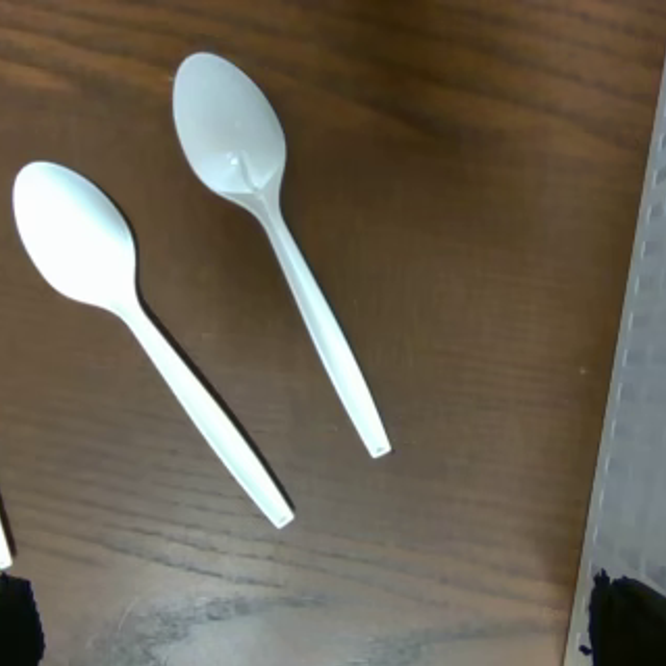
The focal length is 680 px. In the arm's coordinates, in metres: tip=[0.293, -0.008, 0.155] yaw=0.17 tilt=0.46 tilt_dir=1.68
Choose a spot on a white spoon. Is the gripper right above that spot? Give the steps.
White spoon: pixel (73, 227)
Spot straight below the gripper: (291, 465)
Error right in the picture ≈ -0.084 m
Error up in the picture ≈ 0.090 m
Picture right, in the arm's axes = (cos(yaw), sin(yaw)) = (cos(0.17), sin(0.17)) = (0.986, 0.169)
Picture up, in the arm's axes = (-sin(yaw), cos(yaw)) = (-0.169, 0.986)
Move = error right × picture right + error up × picture up = -0.084 × (0.986, 0.169) + 0.090 × (-0.169, 0.986) = (-0.098, 0.075) m
New position = tip + move = (0.293, -0.008) + (-0.098, 0.075) = (0.195, 0.067) m
Length of the move = √((-0.098)² + 0.075²) = 0.123 m
Lined up (within 0.02 m)? 0.123 ≥ 0.02, so no
